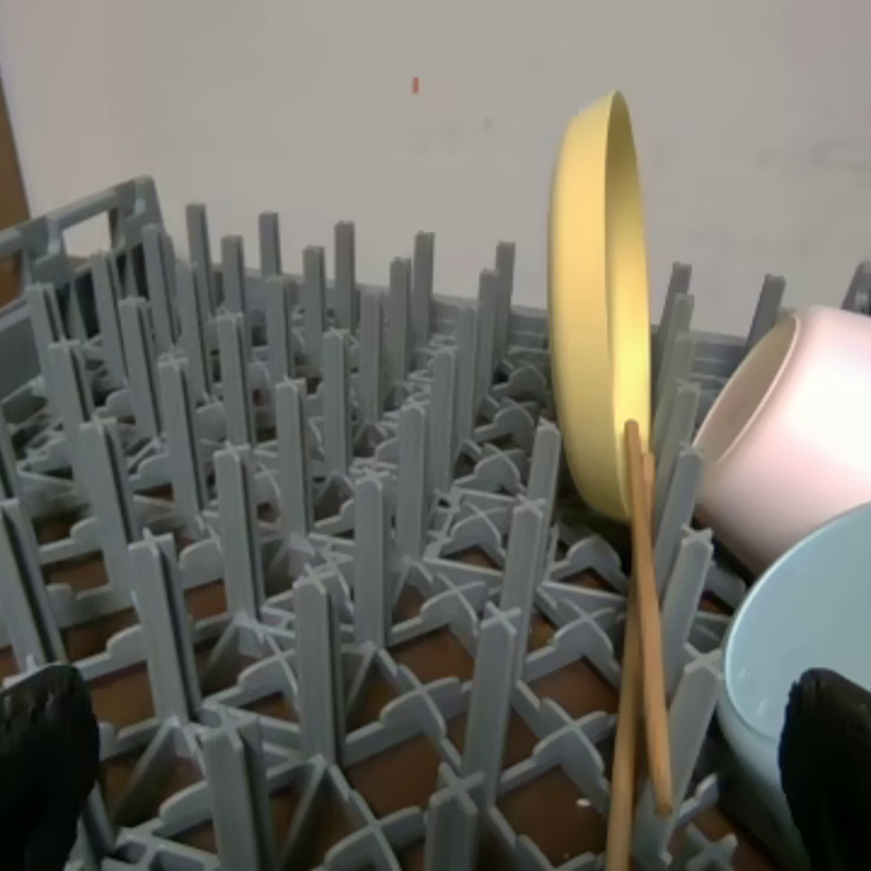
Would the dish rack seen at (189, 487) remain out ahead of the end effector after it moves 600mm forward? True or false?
False.
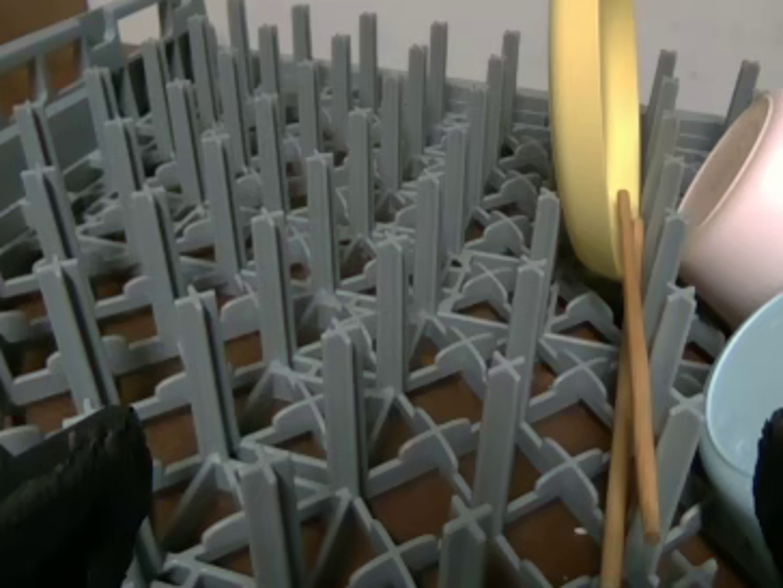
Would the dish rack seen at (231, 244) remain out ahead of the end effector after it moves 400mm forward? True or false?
False.
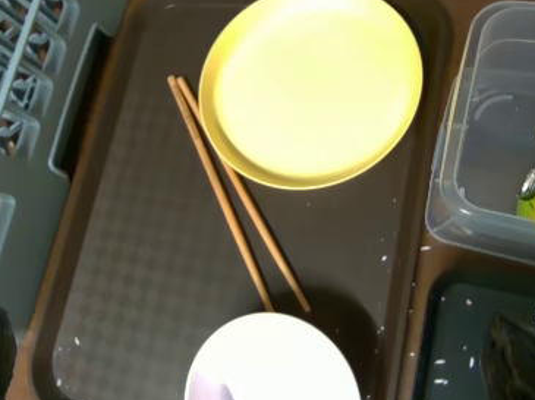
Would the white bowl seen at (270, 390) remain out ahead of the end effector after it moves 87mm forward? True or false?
True.
